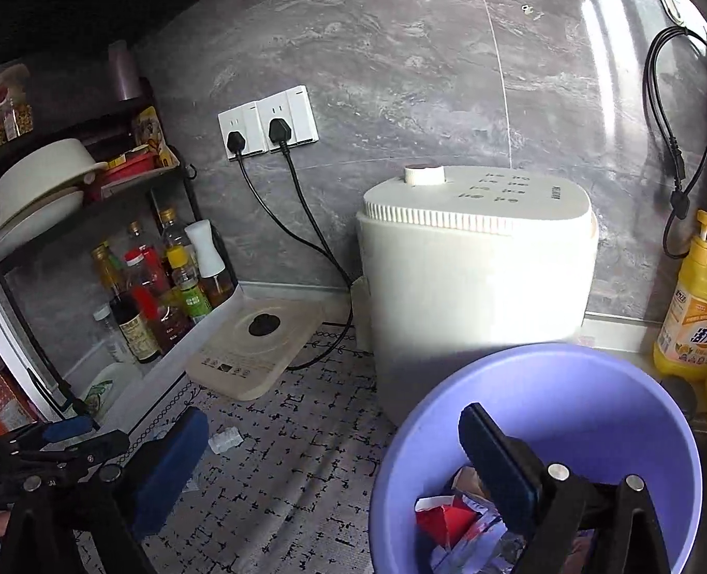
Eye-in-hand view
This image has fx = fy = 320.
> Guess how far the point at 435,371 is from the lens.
24.5cm
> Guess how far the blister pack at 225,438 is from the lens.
33.0cm
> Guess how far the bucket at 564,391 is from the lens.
17.6cm
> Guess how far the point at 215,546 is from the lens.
22.1cm
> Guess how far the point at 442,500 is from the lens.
17.9cm
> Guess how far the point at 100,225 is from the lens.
50.1cm
